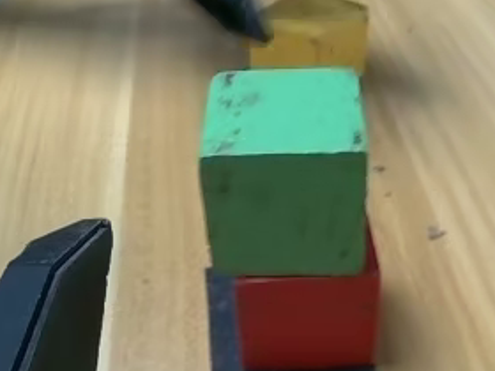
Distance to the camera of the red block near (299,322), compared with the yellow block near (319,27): closer.
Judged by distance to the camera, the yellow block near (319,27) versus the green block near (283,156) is farther.
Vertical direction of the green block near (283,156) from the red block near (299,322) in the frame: up
